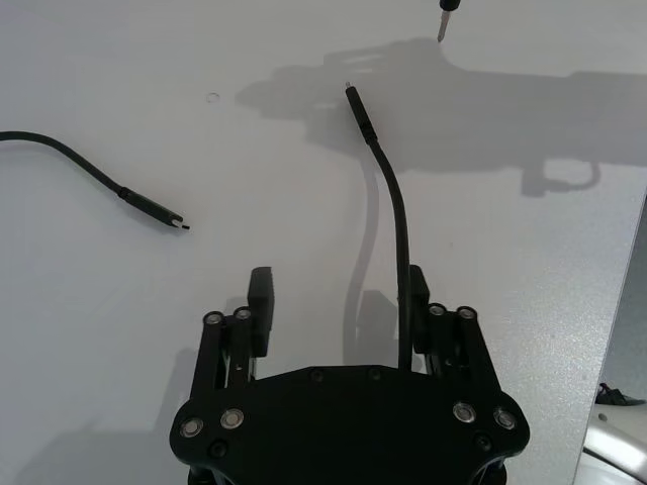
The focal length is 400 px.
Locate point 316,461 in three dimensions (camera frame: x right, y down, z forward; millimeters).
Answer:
(-1, 49, 90)

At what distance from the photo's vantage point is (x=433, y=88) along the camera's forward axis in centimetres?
25.0

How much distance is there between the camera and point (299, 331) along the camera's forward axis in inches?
7.04

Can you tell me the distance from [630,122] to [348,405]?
263 mm

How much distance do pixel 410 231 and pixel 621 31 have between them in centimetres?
24.5

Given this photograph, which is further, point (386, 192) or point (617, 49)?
point (617, 49)

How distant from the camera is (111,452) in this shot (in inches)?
6.02

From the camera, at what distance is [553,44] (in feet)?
0.913

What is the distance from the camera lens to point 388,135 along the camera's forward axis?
22.9cm

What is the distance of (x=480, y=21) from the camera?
0.286 m

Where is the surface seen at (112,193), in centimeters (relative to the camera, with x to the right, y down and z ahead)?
(-10.9, -2.6, 20.6)

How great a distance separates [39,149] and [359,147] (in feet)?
0.574

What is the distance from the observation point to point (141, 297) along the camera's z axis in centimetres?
18.1

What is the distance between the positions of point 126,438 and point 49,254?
0.313 feet

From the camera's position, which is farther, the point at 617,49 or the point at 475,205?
the point at 617,49

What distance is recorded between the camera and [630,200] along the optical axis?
0.717 ft

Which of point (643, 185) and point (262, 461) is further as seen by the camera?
point (643, 185)
